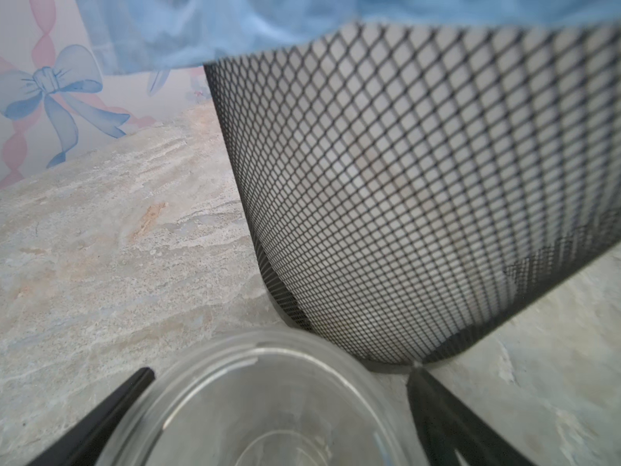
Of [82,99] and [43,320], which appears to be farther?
[82,99]

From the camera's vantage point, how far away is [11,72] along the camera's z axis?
1.007 feet

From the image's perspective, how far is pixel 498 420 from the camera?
0.161 m

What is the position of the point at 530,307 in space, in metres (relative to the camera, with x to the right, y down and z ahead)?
(0.162, 0.052, 0.211)

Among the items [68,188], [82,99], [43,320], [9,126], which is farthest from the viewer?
[82,99]

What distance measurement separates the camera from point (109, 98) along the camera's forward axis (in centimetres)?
41.1

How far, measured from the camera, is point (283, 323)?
19.5 centimetres

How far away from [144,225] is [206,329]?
14.0 centimetres

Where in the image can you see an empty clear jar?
[272,411]

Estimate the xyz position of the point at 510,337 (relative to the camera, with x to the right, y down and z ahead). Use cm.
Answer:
(13.7, 6.7, 19.5)

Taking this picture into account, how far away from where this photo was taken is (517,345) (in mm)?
191

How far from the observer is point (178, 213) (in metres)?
0.271

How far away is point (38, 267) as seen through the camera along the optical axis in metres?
0.218

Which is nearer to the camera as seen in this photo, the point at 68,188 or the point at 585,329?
the point at 585,329

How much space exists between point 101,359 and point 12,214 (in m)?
0.235

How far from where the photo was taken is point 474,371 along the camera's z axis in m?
0.178

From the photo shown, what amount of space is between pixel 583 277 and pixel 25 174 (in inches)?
26.46
